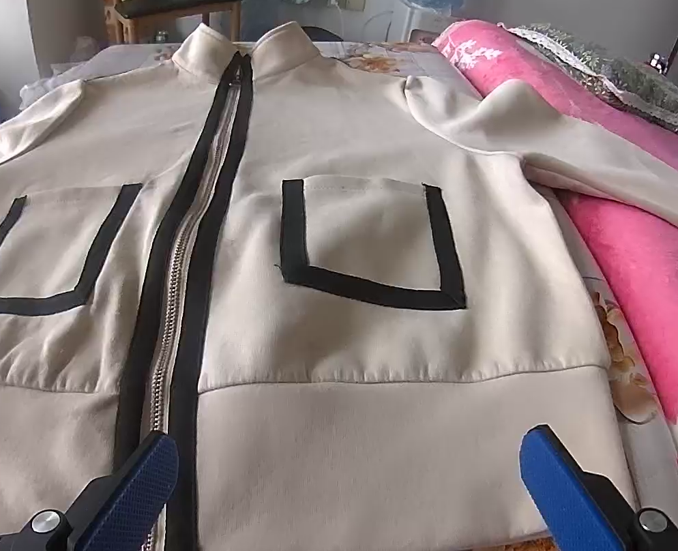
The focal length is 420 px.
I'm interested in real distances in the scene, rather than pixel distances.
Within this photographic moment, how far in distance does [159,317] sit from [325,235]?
0.374 feet

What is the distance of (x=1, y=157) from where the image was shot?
0.324 metres

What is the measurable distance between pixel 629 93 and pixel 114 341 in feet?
2.565

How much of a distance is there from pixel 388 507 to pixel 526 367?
105mm

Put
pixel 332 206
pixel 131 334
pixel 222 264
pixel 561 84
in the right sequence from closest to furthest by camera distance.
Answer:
pixel 131 334 < pixel 222 264 < pixel 332 206 < pixel 561 84

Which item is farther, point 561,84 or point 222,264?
point 561,84

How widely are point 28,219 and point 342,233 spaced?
0.827 ft

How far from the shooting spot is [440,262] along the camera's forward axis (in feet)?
0.909

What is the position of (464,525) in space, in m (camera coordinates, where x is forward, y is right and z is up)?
(0.161, 0.058, -0.113)

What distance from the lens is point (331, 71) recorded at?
485 millimetres

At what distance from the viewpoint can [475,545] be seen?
15.6 cm

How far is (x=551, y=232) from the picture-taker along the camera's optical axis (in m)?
0.277

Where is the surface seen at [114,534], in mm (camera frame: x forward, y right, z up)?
(63, -45, -50)

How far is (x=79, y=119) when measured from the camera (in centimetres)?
38.3

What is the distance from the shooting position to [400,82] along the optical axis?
48.5 cm

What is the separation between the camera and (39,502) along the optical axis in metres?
0.143

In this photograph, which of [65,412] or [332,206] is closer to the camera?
[65,412]

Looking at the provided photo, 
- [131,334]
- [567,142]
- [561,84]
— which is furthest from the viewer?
[561,84]

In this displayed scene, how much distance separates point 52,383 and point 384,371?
0.590ft

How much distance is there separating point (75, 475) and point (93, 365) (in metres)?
0.061

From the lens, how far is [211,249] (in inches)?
10.07

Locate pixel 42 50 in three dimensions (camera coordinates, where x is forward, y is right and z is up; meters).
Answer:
(1.180, -1.169, 0.933)

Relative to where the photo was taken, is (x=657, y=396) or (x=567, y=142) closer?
(x=657, y=396)
